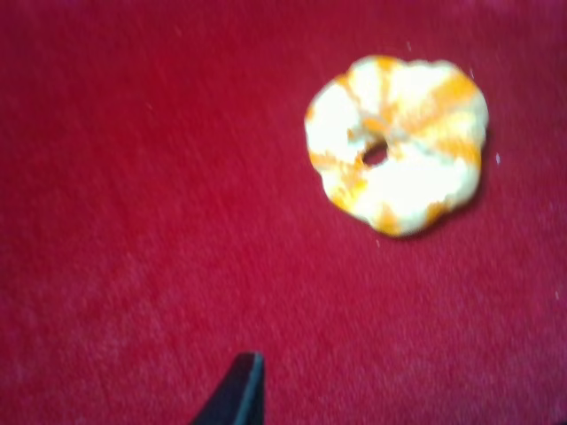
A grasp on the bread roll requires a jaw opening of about 104 mm.
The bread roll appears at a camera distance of 320 mm.
